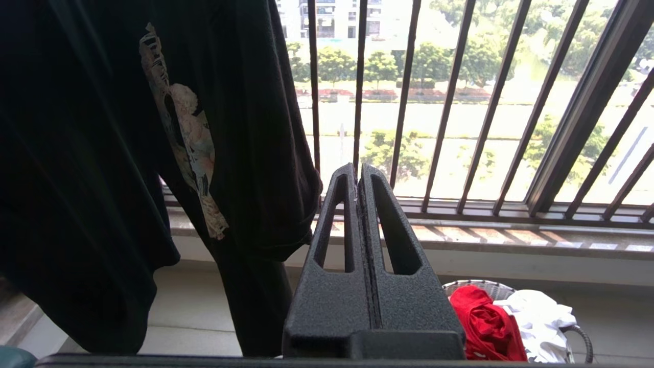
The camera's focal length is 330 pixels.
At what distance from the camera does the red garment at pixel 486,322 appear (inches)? 30 in
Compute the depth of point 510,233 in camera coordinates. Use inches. 45 in
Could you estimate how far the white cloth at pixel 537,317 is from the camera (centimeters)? 84 cm
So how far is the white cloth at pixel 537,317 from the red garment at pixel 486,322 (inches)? 7 in
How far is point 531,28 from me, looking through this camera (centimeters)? 83 cm
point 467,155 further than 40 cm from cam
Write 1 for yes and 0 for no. 1
